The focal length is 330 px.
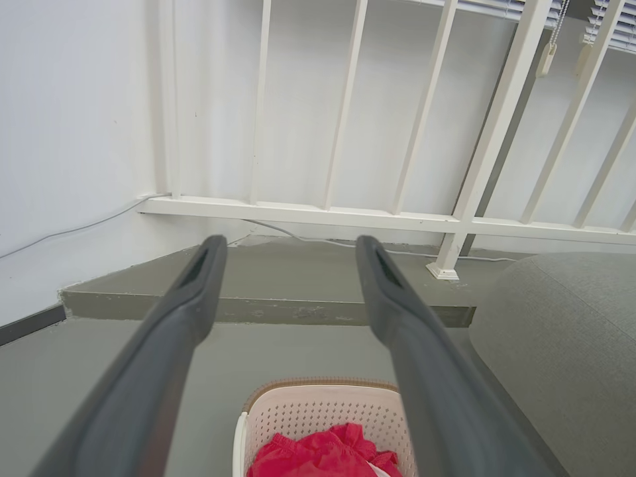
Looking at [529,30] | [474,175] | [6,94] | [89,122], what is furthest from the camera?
[474,175]

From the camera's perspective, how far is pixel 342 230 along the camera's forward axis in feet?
3.579

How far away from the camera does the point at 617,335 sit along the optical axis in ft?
1.547

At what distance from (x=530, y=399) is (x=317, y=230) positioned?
2.244ft

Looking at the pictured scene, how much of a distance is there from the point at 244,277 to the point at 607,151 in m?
1.098

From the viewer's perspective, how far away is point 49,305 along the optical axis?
0.639 meters

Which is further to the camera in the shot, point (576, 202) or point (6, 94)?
point (576, 202)

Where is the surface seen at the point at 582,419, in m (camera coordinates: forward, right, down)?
(0.478, 0.365, 0.251)

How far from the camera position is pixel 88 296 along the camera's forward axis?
0.667m

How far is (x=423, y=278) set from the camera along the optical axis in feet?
3.119

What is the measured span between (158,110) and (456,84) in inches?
31.71

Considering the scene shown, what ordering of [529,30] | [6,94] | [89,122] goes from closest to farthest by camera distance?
[6,94] < [89,122] < [529,30]

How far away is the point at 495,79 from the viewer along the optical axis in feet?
3.114

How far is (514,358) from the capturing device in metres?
0.597

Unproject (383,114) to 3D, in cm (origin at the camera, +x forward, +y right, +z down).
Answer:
(97.5, 19.1, -36.7)

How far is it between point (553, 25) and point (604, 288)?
63.6 cm

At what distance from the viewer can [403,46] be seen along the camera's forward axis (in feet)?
2.917

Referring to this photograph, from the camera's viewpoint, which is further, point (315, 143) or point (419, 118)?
point (315, 143)

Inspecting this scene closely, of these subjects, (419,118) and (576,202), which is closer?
(419,118)

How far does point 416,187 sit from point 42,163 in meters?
0.982

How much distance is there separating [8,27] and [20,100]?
0.356 ft

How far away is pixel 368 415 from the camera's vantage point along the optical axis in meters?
0.534

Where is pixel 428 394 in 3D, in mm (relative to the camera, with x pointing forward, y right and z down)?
(64, 21, 29)
